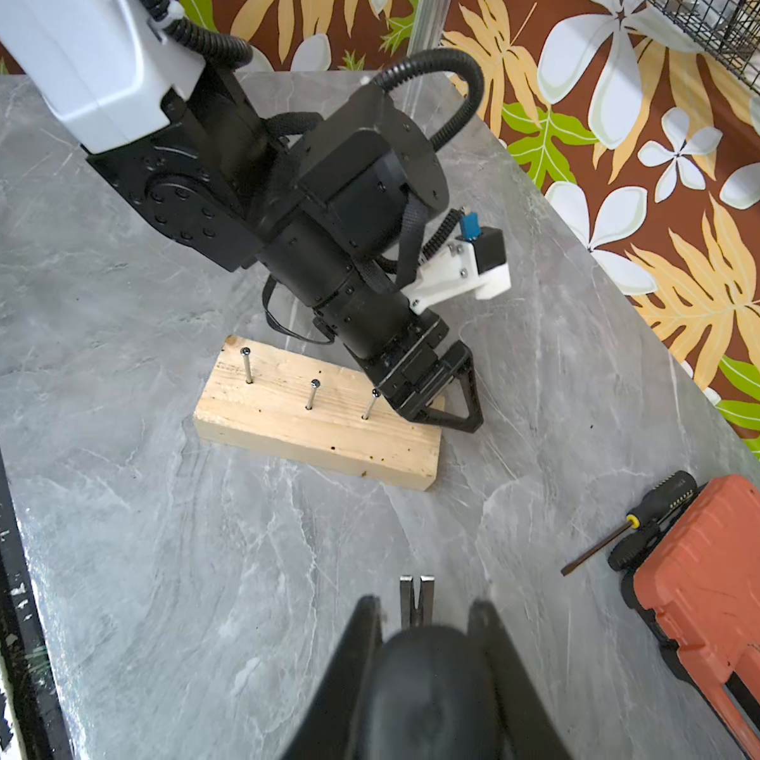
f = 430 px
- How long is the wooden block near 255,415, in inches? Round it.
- Approximately 8 inches.
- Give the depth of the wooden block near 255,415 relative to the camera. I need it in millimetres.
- The wooden block near 255,415 sits about 346 millimetres away.
